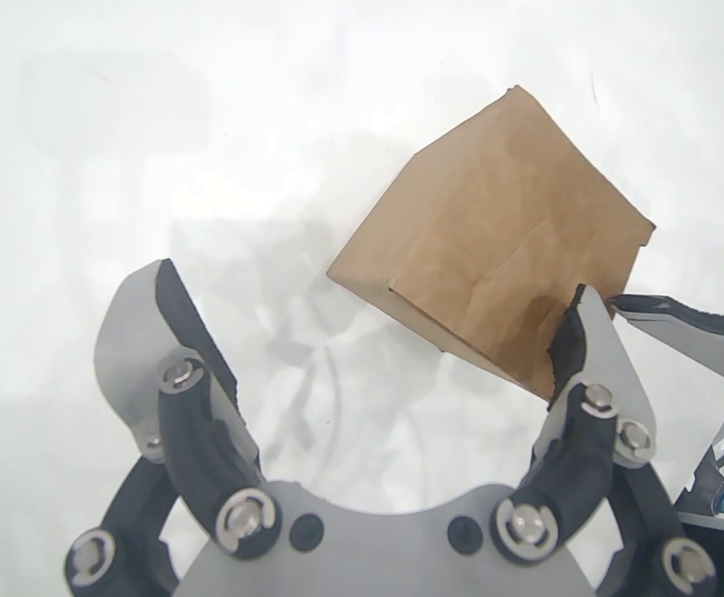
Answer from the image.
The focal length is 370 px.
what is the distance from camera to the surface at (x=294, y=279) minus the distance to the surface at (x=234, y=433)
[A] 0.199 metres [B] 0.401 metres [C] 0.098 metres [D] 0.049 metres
[C] 0.098 metres
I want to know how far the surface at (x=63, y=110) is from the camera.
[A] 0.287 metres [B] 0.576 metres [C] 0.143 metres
[C] 0.143 metres
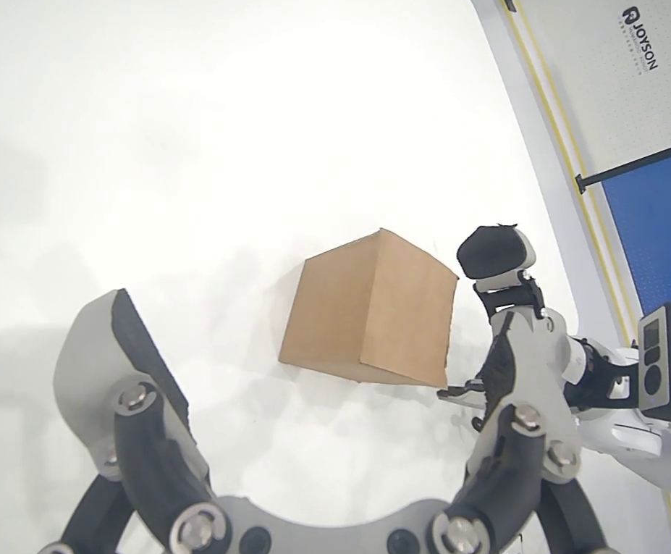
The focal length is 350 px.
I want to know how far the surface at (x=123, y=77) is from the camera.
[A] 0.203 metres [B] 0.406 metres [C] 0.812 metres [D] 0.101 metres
[A] 0.203 metres
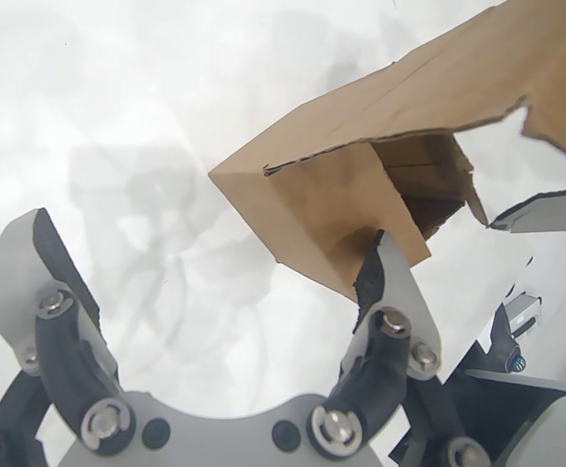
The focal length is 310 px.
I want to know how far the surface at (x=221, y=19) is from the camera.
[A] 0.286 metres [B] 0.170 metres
[B] 0.170 metres
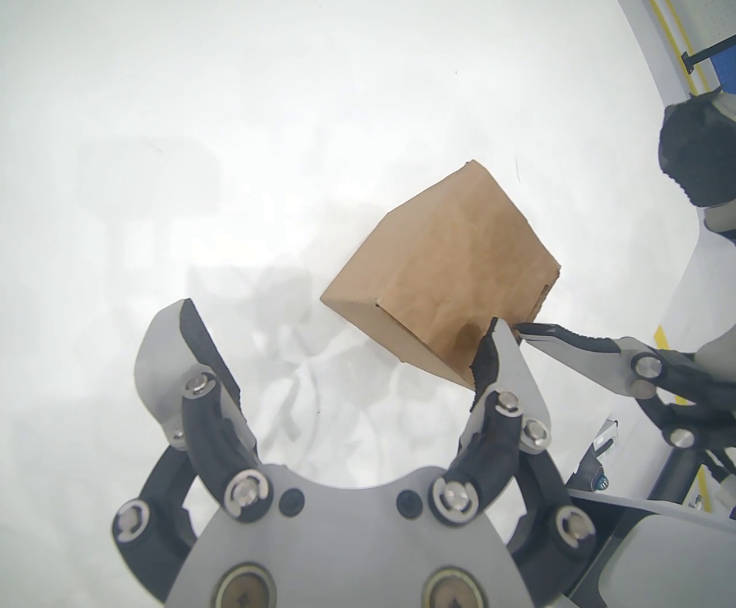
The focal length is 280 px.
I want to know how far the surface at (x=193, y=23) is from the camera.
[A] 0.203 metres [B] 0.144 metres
[B] 0.144 metres
